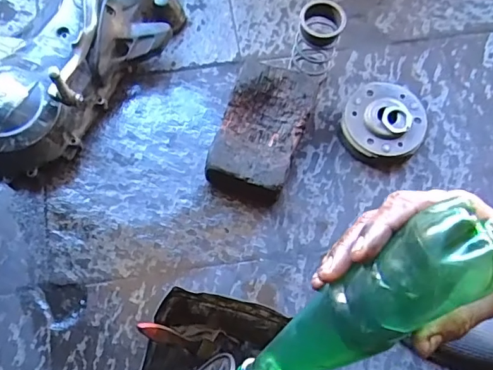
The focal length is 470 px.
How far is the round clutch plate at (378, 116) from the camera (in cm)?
65.0
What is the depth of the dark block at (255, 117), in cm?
63.3
